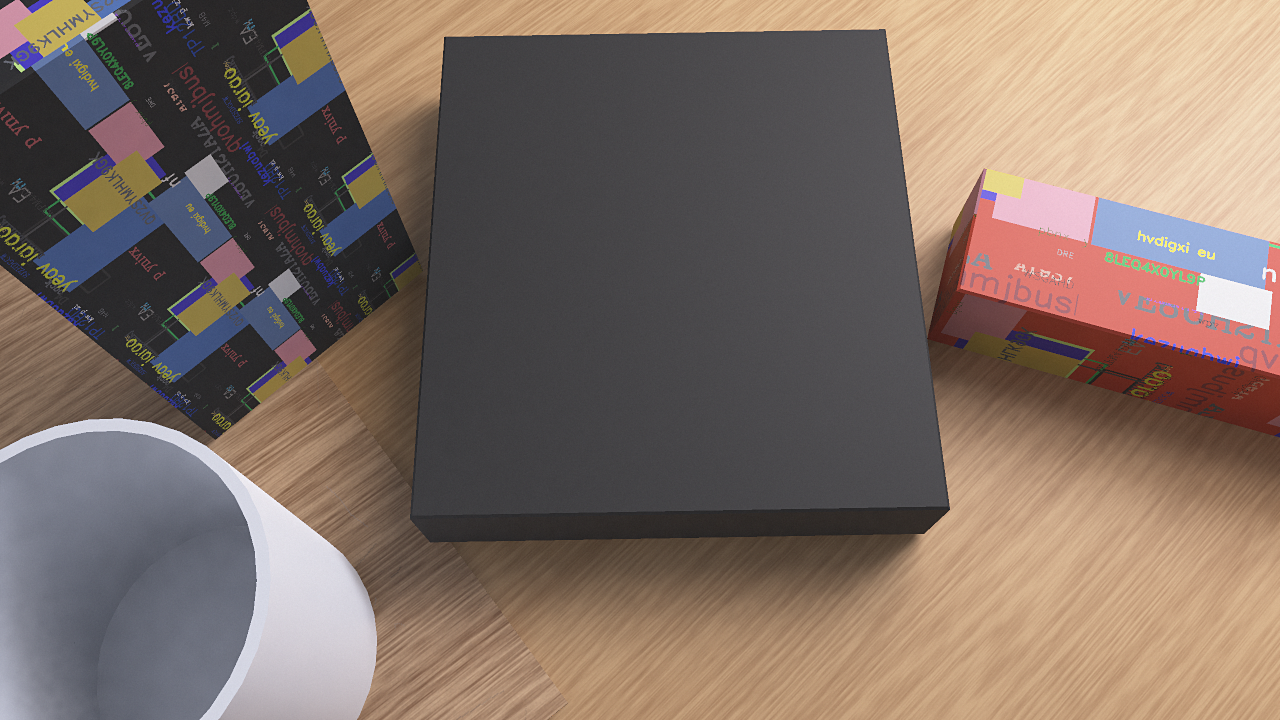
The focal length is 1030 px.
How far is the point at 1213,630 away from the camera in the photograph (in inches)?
12.26

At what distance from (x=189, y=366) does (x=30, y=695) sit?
0.309ft

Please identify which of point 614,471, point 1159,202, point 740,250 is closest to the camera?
point 614,471

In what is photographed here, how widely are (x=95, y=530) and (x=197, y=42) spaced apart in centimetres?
13.9

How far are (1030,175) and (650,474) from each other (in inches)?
7.34

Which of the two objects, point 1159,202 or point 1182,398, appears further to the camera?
point 1159,202

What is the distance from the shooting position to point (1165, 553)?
12.61 inches

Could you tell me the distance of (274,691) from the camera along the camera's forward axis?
233 mm

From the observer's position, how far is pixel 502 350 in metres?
0.313

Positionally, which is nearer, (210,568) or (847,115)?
(210,568)

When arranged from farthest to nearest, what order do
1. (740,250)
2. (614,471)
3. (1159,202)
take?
(1159,202)
(740,250)
(614,471)

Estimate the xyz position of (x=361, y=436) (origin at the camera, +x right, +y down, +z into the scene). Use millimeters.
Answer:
(-90, 25, 336)

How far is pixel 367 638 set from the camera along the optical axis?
30.0cm

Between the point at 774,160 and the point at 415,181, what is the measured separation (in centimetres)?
13.0

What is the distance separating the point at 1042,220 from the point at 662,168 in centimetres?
12.1

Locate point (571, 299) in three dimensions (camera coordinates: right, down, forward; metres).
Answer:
(-0.021, -0.019, 0.319)

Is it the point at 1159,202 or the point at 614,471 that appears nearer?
the point at 614,471

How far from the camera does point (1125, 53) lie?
1.293 ft

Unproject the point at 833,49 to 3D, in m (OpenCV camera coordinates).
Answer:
(0.067, -0.107, 0.355)

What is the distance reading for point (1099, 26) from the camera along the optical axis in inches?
15.71

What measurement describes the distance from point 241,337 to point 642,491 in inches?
5.01

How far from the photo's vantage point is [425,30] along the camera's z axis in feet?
1.314

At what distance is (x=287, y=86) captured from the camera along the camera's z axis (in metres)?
0.250
